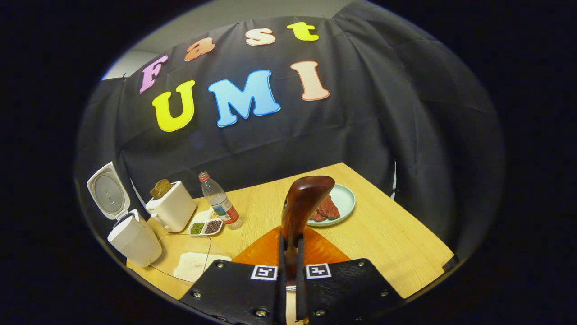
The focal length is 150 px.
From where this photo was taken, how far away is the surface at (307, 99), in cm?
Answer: The distance from the camera to the surface at (307, 99) is 69.8 cm.
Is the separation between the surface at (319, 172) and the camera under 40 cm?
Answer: no
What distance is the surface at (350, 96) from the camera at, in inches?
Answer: The surface at (350, 96) lies at roughly 26.1 in from the camera.
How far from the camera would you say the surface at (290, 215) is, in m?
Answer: The surface at (290, 215) appears at a camera distance of 0.093 m.
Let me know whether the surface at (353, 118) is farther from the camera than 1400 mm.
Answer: no
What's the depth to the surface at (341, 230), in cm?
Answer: The surface at (341, 230) has a depth from the camera of 31.7 cm.
